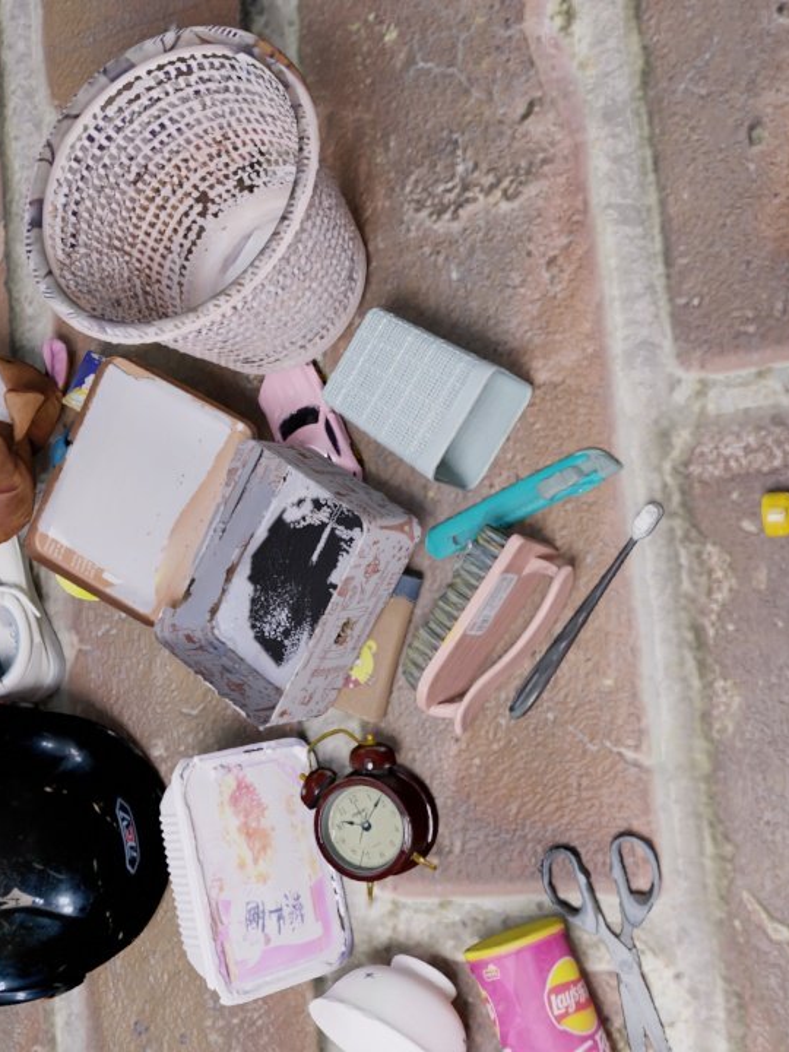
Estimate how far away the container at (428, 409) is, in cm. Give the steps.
Endpoints: (342, 354), (502, 445)
True span ≈ 13.2 cm
Apparent span = √((502 − 342)² + (445 − 354)²) = 184 px
Focal length ≈ 1340 px
Depth = focal length × true span / apparent span = 1340 × 13.2 / 184 = 96.1 cm
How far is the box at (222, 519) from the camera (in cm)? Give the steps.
Endpoints: (57, 469), (368, 637)
True span ≈ 26.0 cm
Apparent span = √((368 − 57)² + (637 − 469)²) = 353 px
Depth = focal length × true span / apparent span = 1340 × 26.0 / 353 = 98.7 cm
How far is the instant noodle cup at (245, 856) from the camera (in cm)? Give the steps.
Endpoints: (225, 749), (275, 993)
True span ≈ 18.3 cm
Apparent span = √((275 − 225)² + (993 − 749)²) = 249 px
Depth = focal length × true span / apparent span = 1340 × 18.3 / 249 = 98.5 cm
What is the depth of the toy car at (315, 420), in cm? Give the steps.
Endpoints: (303, 363), (361, 478)
True span ≈ 9.9 cm
Apparent span = √((361 − 303)² + (478 − 363)²) = 129 px
Depth = focal length × true span / apparent span = 1340 × 9.9 / 129 = 102.8 cm
